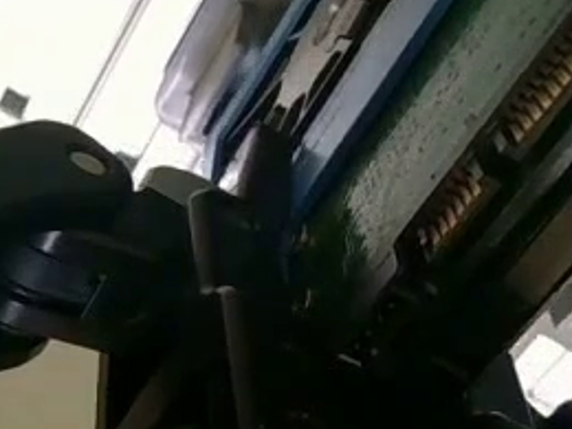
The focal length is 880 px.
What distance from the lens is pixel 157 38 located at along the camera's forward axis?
27.4 centimetres

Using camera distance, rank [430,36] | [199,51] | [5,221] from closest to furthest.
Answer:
[5,221] → [430,36] → [199,51]

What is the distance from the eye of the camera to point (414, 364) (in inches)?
4.25

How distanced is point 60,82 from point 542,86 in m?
0.21

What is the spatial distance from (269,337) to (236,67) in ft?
0.57

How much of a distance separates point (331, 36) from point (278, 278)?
6.0cm

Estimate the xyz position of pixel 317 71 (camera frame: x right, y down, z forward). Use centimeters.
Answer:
(0.6, -2.5, 15.4)

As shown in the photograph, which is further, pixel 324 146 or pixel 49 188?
pixel 324 146

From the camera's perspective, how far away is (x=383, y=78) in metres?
0.12

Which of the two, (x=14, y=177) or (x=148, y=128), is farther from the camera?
(x=148, y=128)

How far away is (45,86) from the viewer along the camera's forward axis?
284 mm

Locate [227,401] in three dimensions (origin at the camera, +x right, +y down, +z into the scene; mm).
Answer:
(-6, 18, 85)

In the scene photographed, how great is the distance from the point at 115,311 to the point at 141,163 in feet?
0.63

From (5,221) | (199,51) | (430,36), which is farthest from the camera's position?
(199,51)

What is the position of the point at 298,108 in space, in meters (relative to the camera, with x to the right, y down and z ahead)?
(0.002, -0.019, 0.158)

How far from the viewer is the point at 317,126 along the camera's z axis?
14.1cm

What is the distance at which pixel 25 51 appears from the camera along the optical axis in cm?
27.8

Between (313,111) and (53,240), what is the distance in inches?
2.39

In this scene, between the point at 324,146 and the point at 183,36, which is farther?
the point at 183,36

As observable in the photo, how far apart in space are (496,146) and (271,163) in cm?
5.1

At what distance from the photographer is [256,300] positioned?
0.330 ft

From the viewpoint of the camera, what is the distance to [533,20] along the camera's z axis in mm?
99

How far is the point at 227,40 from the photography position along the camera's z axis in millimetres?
258
